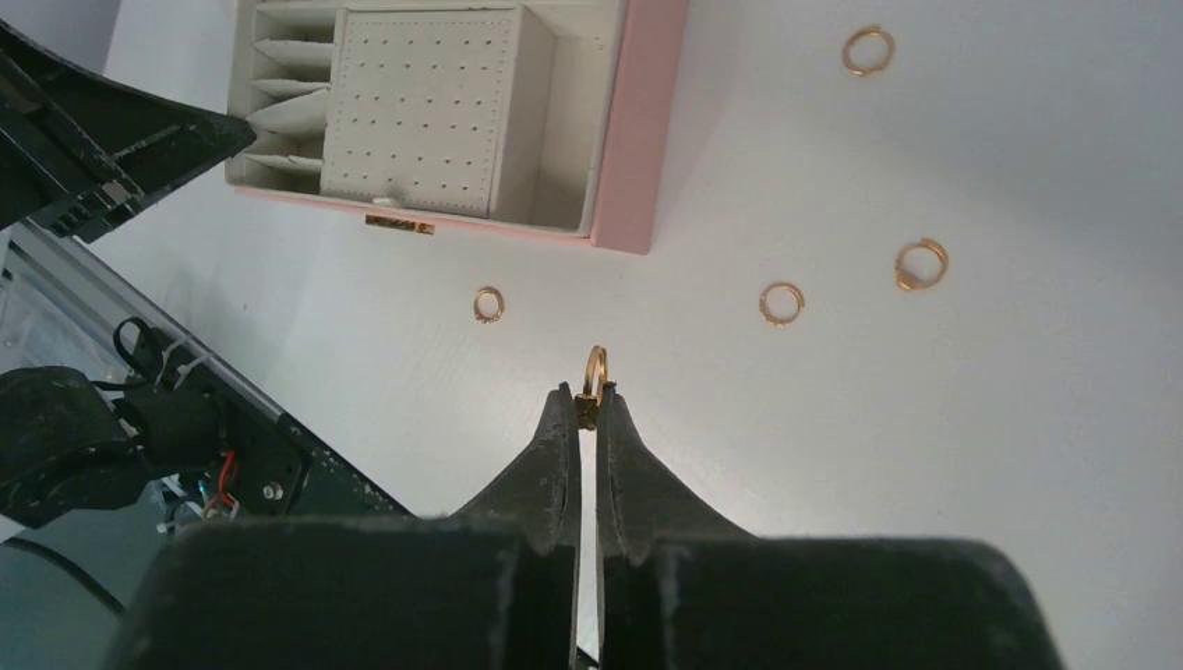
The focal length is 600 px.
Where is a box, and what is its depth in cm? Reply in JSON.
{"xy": [445, 112], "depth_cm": 28.7}
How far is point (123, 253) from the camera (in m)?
0.506
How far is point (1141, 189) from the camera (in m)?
0.250
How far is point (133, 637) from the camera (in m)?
0.030
